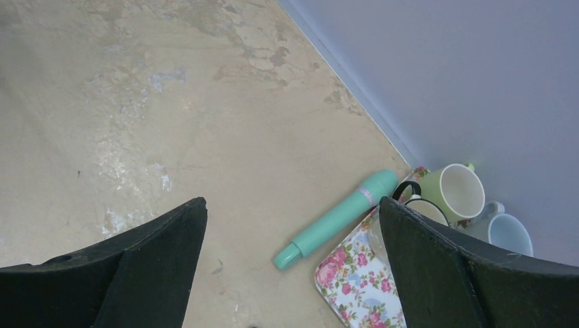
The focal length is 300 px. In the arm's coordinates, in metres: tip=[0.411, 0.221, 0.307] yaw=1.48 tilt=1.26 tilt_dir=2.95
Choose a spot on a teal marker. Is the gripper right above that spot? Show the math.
Teal marker: at (379, 186)
Spot straight below the gripper: (227, 271)
Error right in the picture ≈ 0.214 m
Error up in the picture ≈ 0.128 m
Picture right, in the arm's axes = (cos(yaw), sin(yaw)) = (cos(1.48), sin(1.48)) = (0.091, 0.996)
Picture up, in the arm's axes = (-sin(yaw), cos(yaw)) = (-0.996, 0.091)
Move = error right × picture right + error up × picture up = 0.214 × (0.091, 0.996) + 0.128 × (-0.996, 0.091) = (-0.108, 0.225) m
Goal = tip + move = (0.411, 0.221) + (-0.108, 0.225) = (0.303, 0.446) m
Distance to move = √((-0.108)² + 0.225²) = 0.250 m
Lined up (within 0.02 m)? 0.250 ≥ 0.02, so no
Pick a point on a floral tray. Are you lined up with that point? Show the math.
Floral tray: at (354, 280)
Spot straight below the gripper: (227, 271)
Error right in the picture ≈ 0.187 m
Error up in the picture ≈ -0.007 m
Picture right, in the arm's axes = (cos(yaw), sin(yaw)) = (cos(1.48), sin(1.48)) = (0.091, 0.996)
Picture up, in the arm's axes = (-sin(yaw), cos(yaw)) = (-0.996, 0.091)
Move = error right × picture right + error up × picture up = 0.187 × (0.091, 0.996) + (-0.007) × (-0.996, 0.091) = (0.024, 0.186) m
Goal = tip + move = (0.411, 0.221) + (0.024, 0.186) = (0.435, 0.407) m
Distance to move = √(0.024² + 0.186²) = 0.188 m
Lined up (within 0.02 m)? 0.188 ≥ 0.02, so no
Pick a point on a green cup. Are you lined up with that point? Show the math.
Green cup: at (451, 187)
Spot straight below the gripper: (227, 271)
Error right in the picture ≈ 0.327 m
Error up in the picture ≈ 0.128 m
Picture right, in the arm's axes = (cos(yaw), sin(yaw)) = (cos(1.48), sin(1.48)) = (0.091, 0.996)
Picture up, in the arm's axes = (-sin(yaw), cos(yaw)) = (-0.996, 0.091)
Move = error right × picture right + error up × picture up = 0.327 × (0.091, 0.996) + 0.128 × (-0.996, 0.091) = (-0.098, 0.337) m
Goal = tip + move = (0.411, 0.221) + (-0.098, 0.337) = (0.313, 0.558) m
Distance to move = √((-0.098)² + 0.337²) = 0.351 m
Lined up (within 0.02 m)? 0.351 ≥ 0.02, so no
